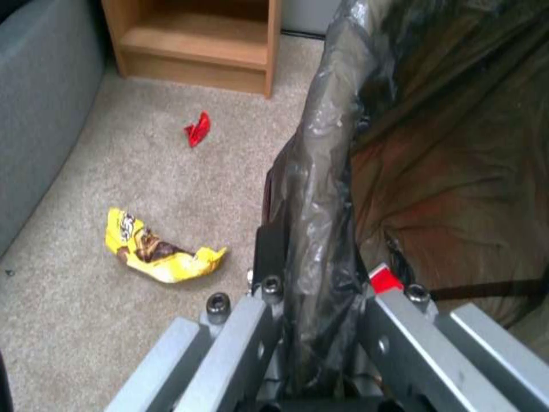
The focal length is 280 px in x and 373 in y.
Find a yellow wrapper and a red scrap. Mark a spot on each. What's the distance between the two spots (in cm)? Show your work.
Yellow wrapper: at (154, 249), depth ≈ 42.4 cm
Red scrap: at (198, 129), depth ≈ 63.7 cm
Offset across the image ≈ 18.2 cm
Depth offset = 63.7 - 42.4 = 21.3 cm
Straight-line distance = sqrt(offset across the image^2 + depth offset^2) = sqrt(18.2^2 + 21.3^2) = 28.0 cm
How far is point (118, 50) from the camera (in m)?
0.699
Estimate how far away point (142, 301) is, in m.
0.412
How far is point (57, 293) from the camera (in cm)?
39.7
